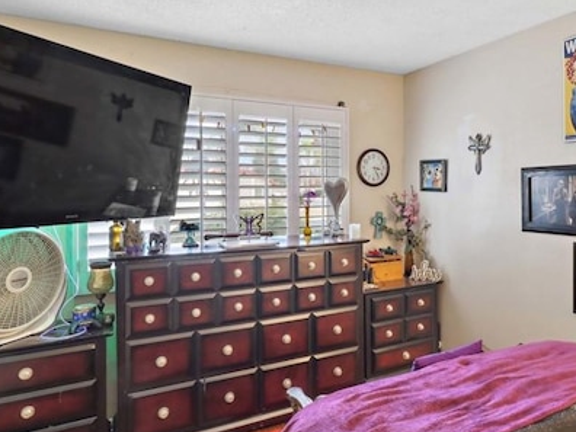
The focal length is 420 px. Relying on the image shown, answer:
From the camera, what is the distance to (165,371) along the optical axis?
2.61 meters

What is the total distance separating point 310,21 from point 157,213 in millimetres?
1510

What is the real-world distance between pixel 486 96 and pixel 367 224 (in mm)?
1464

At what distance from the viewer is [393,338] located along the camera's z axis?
128 inches

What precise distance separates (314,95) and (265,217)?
1.10 m

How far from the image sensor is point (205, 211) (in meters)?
3.18

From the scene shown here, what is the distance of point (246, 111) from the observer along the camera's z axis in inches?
129

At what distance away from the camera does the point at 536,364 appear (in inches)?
67.4

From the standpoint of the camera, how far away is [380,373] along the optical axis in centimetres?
322

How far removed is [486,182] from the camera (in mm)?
2975

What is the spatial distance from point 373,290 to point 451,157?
125cm

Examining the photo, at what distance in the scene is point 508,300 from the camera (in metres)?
2.81

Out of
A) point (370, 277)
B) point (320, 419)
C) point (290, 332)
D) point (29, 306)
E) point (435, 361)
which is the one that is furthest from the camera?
point (370, 277)

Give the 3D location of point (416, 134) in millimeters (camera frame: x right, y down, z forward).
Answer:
(1170, -736, 3664)

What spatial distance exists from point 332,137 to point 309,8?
4.18 feet

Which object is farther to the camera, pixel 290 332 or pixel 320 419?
pixel 290 332

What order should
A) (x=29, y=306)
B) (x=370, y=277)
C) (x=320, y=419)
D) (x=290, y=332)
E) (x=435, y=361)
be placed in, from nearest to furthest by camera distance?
1. (x=320, y=419)
2. (x=435, y=361)
3. (x=29, y=306)
4. (x=290, y=332)
5. (x=370, y=277)

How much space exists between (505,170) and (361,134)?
4.29ft

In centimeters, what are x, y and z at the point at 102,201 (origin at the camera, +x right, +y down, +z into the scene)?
(-94, -8, 239)

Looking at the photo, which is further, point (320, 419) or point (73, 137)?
point (73, 137)

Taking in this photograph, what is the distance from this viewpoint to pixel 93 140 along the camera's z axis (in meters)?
2.28

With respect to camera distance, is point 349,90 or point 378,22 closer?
point 378,22

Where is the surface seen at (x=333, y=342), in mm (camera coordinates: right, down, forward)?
(336, 883, 2974)
